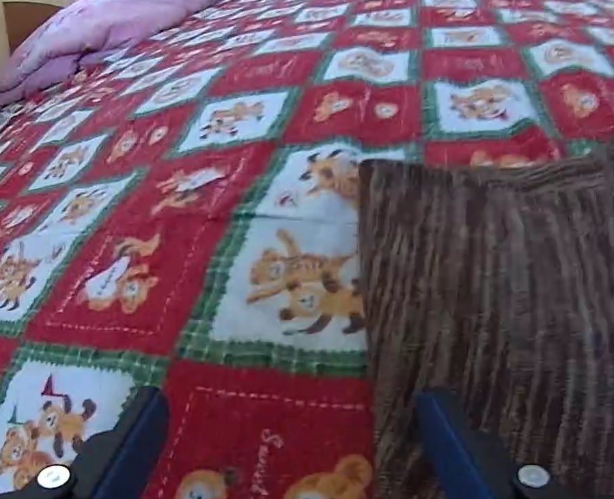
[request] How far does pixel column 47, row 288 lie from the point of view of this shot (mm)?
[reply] 200 mm
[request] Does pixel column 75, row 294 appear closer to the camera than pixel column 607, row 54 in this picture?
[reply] Yes
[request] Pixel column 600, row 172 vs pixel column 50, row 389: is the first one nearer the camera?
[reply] No
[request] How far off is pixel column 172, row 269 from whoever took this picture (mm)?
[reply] 188 mm
